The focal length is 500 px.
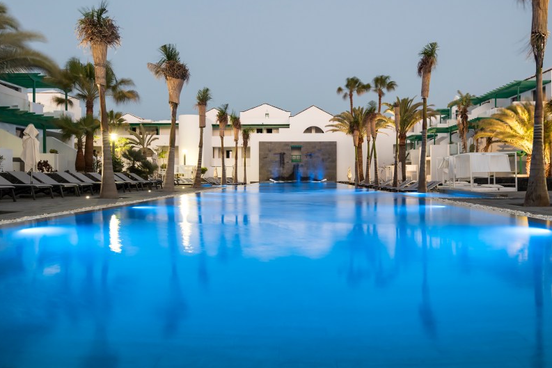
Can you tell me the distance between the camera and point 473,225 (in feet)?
30.5

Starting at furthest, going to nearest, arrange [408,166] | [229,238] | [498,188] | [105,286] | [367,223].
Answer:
[408,166] > [498,188] > [367,223] > [229,238] > [105,286]

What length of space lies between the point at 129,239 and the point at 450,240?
4.83 m

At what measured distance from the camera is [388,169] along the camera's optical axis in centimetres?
3547

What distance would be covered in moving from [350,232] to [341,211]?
4.74 metres

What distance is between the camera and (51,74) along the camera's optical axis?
81.5ft

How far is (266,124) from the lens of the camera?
61502 millimetres

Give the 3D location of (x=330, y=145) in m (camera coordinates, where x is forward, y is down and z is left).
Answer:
(55.34, -4.32, -6.10)

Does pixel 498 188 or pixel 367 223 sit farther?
pixel 498 188

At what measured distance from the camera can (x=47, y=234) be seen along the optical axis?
826 cm

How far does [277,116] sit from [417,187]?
38.9 m

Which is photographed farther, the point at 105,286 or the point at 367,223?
the point at 367,223

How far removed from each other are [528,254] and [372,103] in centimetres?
2936

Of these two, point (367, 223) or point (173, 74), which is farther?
point (173, 74)

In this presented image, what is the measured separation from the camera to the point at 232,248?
22.1 ft

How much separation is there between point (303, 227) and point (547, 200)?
7.67 metres

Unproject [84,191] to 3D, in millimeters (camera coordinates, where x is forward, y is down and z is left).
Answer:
(23556, 348, 8862)

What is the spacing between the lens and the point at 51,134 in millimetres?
36227

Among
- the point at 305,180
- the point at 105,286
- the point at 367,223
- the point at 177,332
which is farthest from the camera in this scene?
the point at 305,180

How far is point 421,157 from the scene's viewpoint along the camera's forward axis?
2188cm

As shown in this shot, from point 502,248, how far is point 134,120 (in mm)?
57993

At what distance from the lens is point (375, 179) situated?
3312 cm

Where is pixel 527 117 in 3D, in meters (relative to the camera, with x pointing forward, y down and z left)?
(29.88, -4.05, -15.25)
